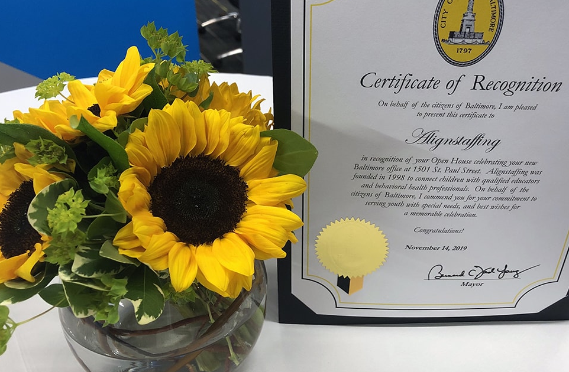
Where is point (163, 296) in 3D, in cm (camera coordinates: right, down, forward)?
(-9, 8, 39)

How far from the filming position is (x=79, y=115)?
0.39 metres

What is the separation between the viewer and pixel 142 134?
37cm

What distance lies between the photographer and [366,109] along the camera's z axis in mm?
454

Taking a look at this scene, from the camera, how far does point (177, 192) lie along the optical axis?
392 millimetres

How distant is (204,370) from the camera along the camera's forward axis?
471 mm

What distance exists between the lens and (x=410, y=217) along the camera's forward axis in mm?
513

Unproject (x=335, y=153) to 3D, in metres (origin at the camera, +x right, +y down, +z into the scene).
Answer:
(0.05, -0.03, 0.48)

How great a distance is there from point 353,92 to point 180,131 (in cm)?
15

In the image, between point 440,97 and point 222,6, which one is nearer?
point 440,97

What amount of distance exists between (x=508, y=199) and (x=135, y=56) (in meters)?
0.36

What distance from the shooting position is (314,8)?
41 centimetres

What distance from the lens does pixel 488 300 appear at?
0.57 meters

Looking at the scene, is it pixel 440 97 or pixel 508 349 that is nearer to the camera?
pixel 440 97

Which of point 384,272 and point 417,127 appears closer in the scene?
point 417,127

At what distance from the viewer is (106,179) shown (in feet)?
1.18

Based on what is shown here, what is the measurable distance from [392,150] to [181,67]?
0.65ft

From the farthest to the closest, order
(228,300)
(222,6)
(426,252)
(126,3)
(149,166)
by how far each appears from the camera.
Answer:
(222,6)
(126,3)
(426,252)
(228,300)
(149,166)

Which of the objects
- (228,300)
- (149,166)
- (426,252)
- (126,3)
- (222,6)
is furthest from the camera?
(222,6)

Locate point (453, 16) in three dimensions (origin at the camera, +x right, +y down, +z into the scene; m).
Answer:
(0.13, -0.13, 0.41)

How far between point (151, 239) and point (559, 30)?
0.35m

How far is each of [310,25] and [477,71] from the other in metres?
0.14

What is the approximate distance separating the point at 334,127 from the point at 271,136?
7 cm
